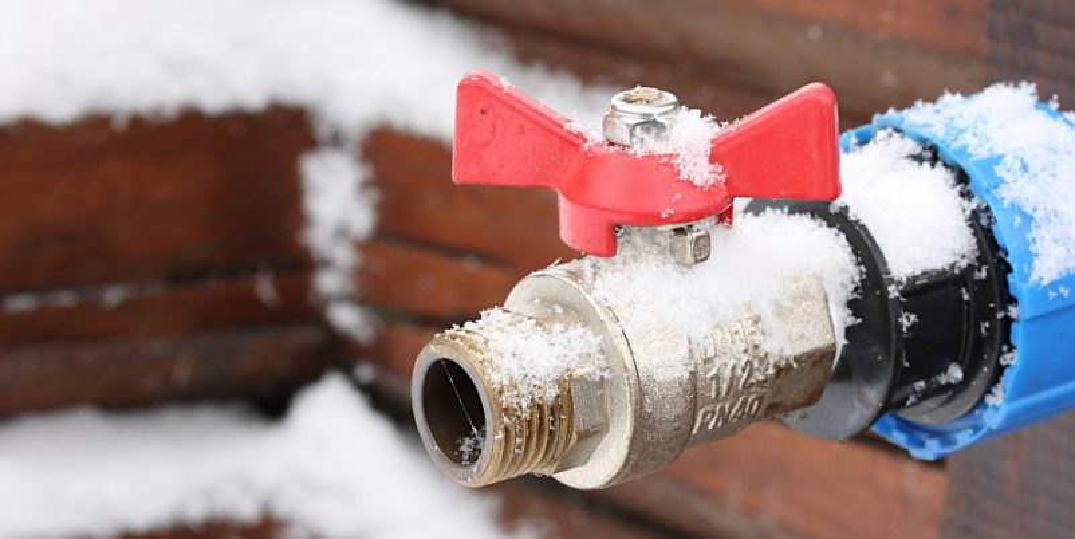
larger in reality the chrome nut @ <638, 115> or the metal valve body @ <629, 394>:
metal valve body
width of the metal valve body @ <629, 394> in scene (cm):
2.8
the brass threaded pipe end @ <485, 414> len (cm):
2.2
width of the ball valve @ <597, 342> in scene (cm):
5.3
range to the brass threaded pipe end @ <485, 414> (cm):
25.5
